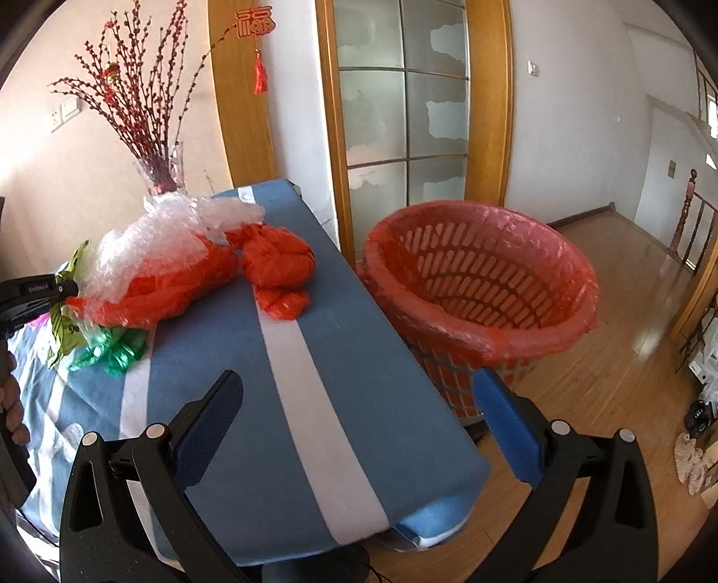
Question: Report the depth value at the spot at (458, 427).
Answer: 13.4 centimeters

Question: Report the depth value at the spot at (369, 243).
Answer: 30.9 centimeters

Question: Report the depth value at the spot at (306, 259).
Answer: 22.2 centimeters

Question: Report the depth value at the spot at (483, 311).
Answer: 46.9 centimeters

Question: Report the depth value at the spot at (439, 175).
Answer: 150.6 centimeters

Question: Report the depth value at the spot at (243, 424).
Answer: 14.0 centimeters

